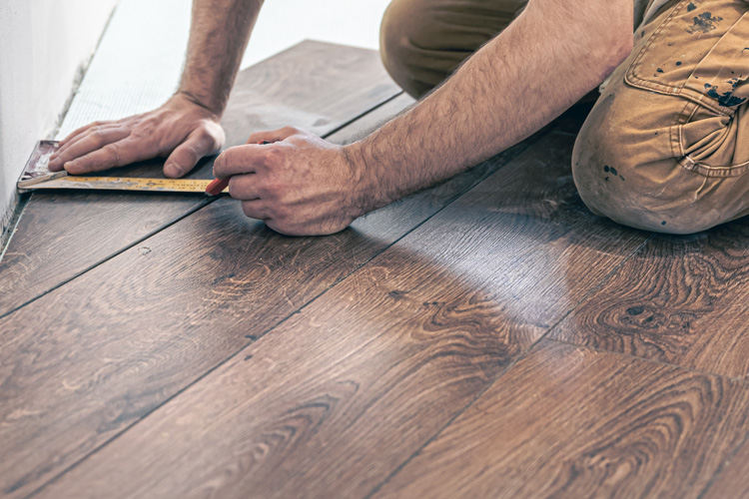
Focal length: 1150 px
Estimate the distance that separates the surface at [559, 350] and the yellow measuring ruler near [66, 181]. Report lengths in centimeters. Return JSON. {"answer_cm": 55.4}
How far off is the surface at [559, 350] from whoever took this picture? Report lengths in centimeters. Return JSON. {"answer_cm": 96.6}
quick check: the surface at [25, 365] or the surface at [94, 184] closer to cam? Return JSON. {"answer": "surface at [25, 365]"}
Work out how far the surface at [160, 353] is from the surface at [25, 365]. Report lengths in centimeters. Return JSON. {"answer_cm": 11.0}
